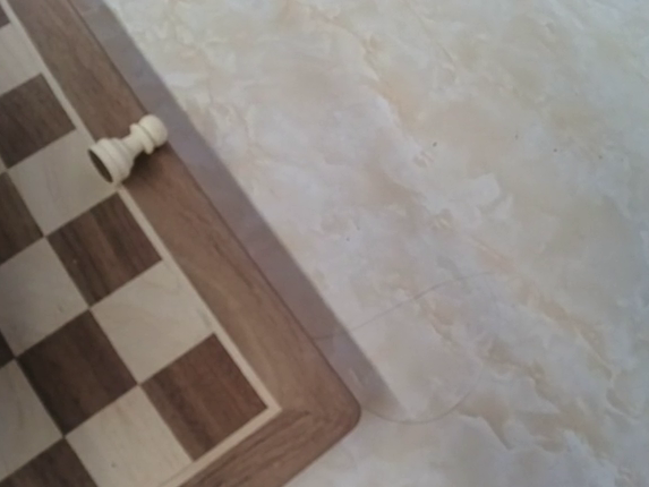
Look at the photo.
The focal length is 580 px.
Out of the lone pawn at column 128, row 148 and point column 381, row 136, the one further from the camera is point column 381, row 136.
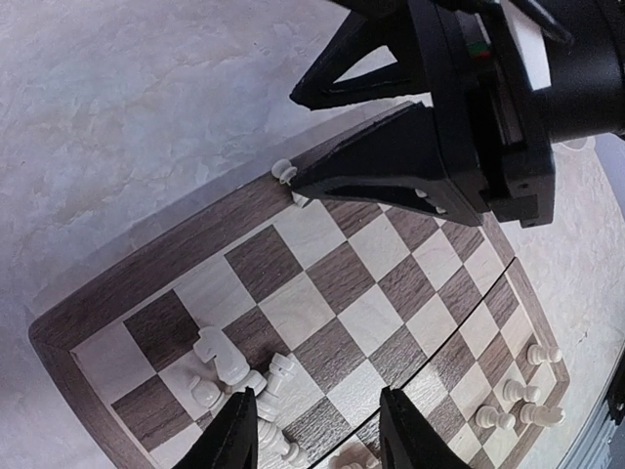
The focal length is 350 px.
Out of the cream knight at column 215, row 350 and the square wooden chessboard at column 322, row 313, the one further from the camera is the square wooden chessboard.
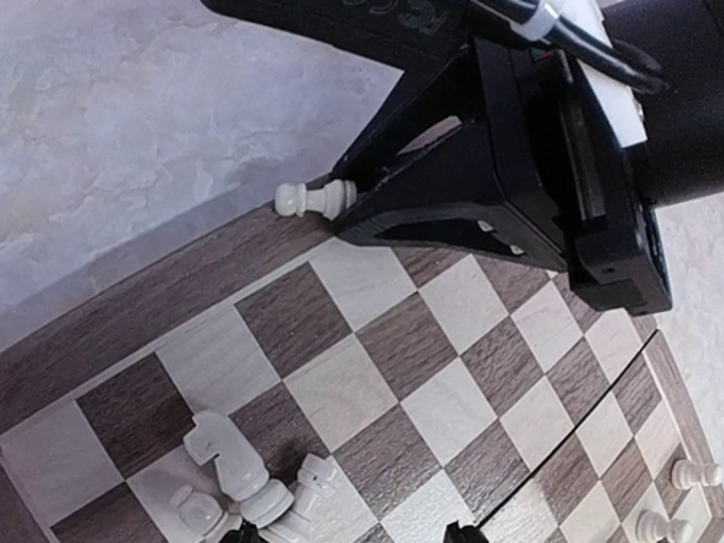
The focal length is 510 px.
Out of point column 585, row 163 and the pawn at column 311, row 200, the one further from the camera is the pawn at column 311, row 200.
